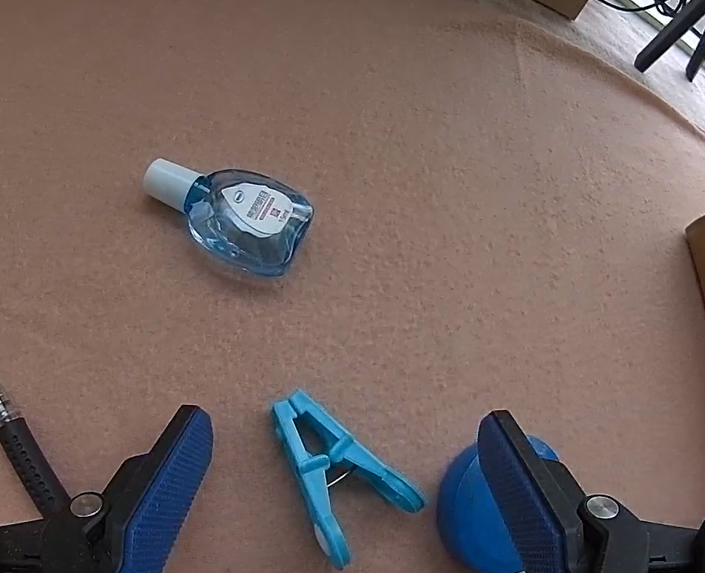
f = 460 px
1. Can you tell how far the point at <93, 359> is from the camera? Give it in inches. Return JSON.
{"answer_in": 5}
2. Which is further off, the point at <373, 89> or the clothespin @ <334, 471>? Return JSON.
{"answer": "point at <373, 89>"}
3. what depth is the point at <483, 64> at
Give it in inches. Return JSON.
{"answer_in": 9}
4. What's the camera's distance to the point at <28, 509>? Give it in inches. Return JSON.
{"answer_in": 4}
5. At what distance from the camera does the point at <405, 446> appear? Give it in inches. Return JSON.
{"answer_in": 5}
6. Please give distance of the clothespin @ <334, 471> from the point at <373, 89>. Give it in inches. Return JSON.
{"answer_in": 6}
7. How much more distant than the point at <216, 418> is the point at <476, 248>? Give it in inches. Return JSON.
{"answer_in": 2}
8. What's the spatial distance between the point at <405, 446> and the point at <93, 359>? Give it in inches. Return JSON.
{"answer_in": 4}
